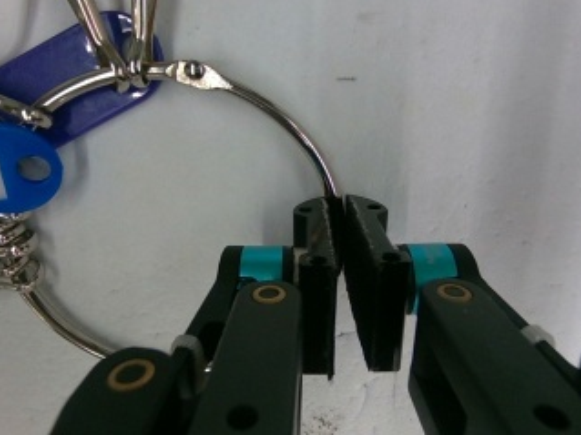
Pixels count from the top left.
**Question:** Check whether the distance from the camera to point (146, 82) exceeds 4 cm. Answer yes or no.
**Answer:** Yes.

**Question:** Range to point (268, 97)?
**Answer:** 9.8 cm.

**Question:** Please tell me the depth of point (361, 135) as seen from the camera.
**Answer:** 10.1 cm.

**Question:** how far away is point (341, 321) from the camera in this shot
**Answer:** 11.1 cm.

